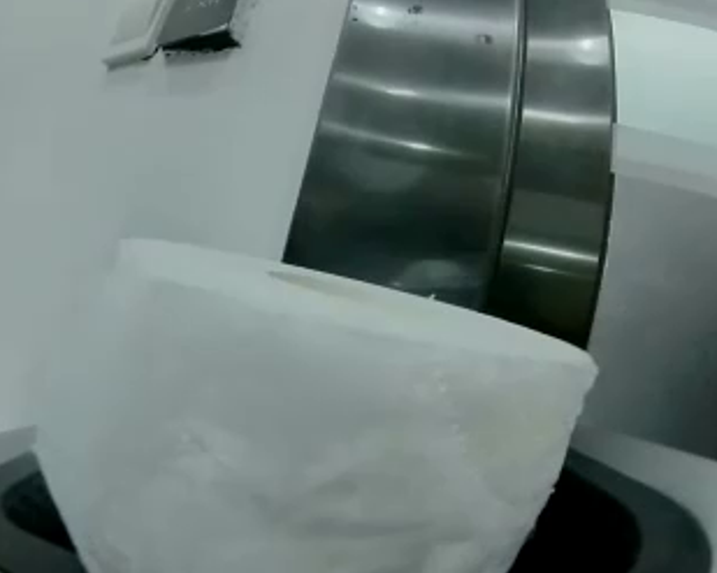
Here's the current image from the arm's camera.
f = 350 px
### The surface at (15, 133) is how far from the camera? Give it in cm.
Around 34.7 centimetres

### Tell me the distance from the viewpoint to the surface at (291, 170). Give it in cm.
Around 18.7 centimetres

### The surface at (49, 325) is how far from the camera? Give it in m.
Around 0.261 metres

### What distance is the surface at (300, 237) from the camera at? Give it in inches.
Around 5.2 inches

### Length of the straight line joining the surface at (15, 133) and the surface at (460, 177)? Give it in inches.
Around 24.4 inches

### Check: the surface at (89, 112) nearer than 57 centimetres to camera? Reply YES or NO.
YES

